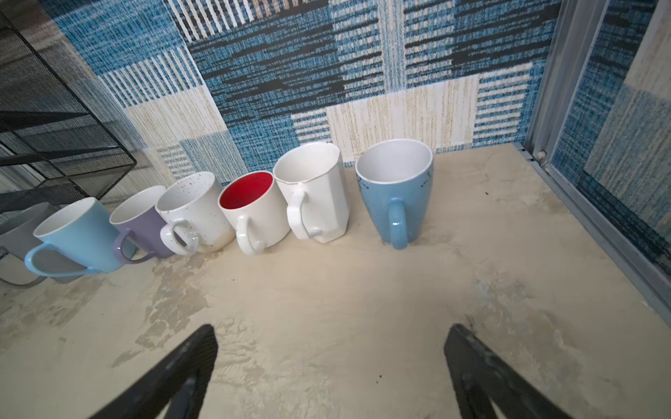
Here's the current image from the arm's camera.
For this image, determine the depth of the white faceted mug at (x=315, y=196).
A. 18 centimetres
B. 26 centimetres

B

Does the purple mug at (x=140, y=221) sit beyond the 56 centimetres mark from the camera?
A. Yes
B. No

B

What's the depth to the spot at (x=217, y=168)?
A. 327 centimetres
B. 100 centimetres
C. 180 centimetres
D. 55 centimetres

D

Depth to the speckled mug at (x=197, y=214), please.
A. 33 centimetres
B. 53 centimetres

A

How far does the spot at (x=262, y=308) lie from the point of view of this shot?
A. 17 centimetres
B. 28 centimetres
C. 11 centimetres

B

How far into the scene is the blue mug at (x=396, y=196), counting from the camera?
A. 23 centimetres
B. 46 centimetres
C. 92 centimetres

A

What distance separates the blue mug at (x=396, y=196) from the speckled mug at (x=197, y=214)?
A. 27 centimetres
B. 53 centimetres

A

